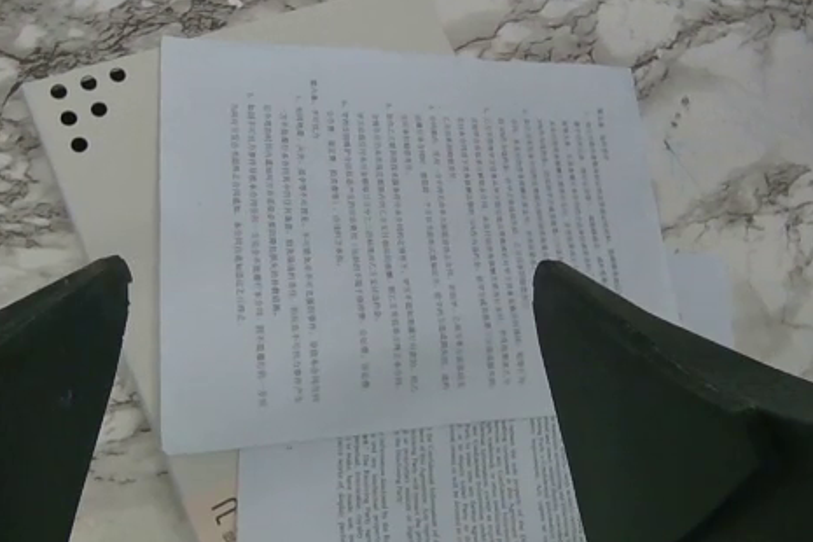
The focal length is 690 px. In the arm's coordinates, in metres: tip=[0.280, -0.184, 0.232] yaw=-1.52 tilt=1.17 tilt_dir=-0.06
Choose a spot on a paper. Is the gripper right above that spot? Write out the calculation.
Paper: at (364, 205)
Spot straight below the gripper: (249, 337)
Error right in the picture ≈ 0.061 m
Error up in the picture ≈ 0.071 m
Picture right, in the arm's axes = (cos(yaw), sin(yaw)) = (cos(-1.52), sin(-1.52)) = (0.051, -0.999)
Picture up, in the arm's axes = (-sin(yaw), cos(yaw)) = (0.999, 0.051)
Move = error right × picture right + error up × picture up = 0.061 × (0.051, -0.999) + 0.071 × (0.999, 0.051) = (0.074, -0.057) m
New position = tip + move = (0.280, -0.184) + (0.074, -0.057) = (0.354, -0.241) m
Distance to move = √(0.074² + (-0.057)²) = 0.093 m
Lined up (within 0.02 m)? 0.093 ≥ 0.02, so no
